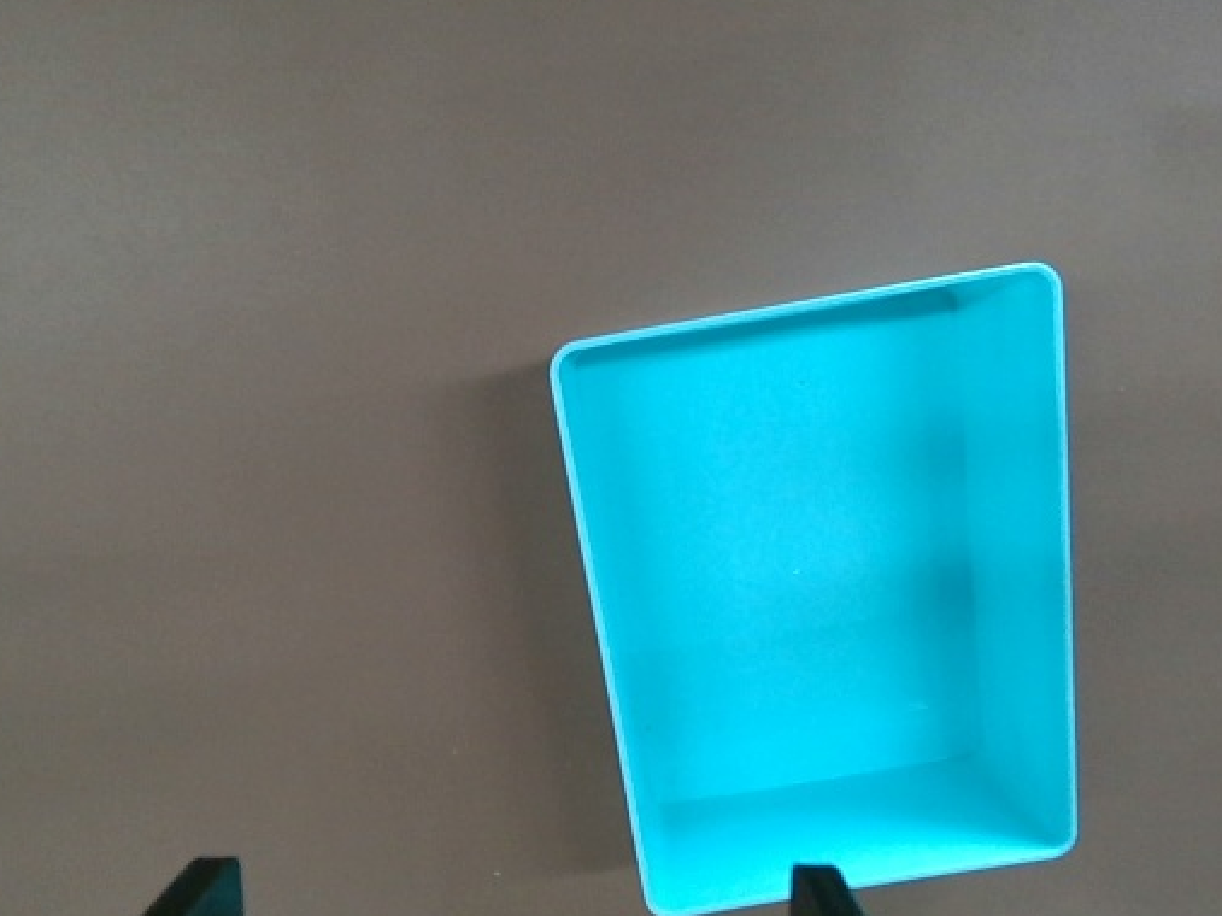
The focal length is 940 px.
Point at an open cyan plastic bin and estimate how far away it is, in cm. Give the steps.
Position in the image: (832, 591)
Opposite edges: (800, 303), (897, 881)
Size in the image = sqrt((897 - 800)**2 + (881 - 303)**2) = 586 px
Real size ~ 32.4 cm
Distance from the camera = focal length * real size / size in the image = 940 * 32.4 / 586 = 52.0 cm
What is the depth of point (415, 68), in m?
0.493
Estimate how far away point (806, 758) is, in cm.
59.9
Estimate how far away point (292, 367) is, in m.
0.533
